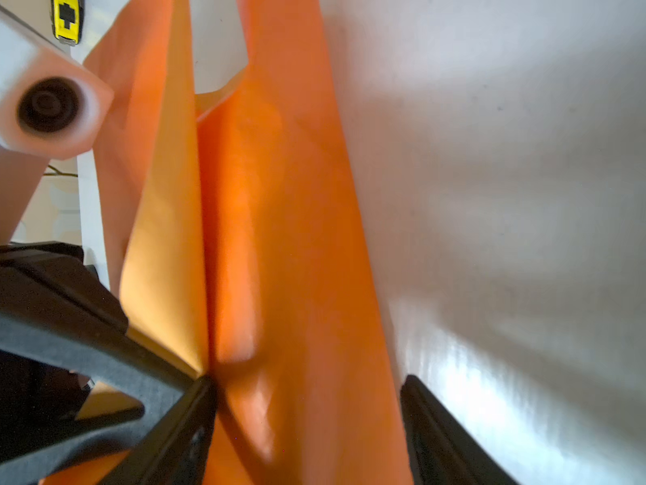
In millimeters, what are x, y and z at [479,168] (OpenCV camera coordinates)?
(58, -26, 106)

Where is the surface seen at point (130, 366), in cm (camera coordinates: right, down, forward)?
(-6.2, 3.7, 8.3)

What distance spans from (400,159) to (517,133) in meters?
0.041

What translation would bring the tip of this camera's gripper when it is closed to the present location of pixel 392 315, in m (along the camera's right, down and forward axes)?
(0.039, -0.017, 0.038)

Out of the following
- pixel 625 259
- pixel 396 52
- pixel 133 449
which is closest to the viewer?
pixel 133 449

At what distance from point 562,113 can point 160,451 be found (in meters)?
0.149

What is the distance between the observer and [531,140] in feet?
0.318

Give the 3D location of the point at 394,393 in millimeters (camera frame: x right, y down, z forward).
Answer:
(33, 65, 130)

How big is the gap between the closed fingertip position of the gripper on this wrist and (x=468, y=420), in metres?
0.072

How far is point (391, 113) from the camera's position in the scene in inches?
4.77

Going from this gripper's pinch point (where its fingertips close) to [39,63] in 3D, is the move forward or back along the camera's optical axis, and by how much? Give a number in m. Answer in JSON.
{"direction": "back", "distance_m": 0.019}

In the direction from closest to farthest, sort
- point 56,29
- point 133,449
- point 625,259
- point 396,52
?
point 133,449 → point 625,259 → point 396,52 → point 56,29

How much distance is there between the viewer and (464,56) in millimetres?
104

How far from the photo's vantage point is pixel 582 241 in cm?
9.4

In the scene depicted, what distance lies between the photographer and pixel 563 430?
0.102m

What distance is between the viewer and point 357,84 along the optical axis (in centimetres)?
12.8

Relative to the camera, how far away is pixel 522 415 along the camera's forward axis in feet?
0.355

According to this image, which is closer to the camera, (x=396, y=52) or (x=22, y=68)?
(x=22, y=68)

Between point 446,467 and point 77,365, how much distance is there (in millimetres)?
111

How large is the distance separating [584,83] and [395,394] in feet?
0.419

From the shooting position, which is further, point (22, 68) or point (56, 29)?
point (56, 29)

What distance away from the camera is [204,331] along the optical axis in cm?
9.4

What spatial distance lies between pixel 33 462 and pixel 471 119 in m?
0.191

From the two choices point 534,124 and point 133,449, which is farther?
point 534,124

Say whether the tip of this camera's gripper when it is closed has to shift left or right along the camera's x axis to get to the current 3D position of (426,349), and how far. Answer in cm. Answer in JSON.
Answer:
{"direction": "right", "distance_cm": 5.2}

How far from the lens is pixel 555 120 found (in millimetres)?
93
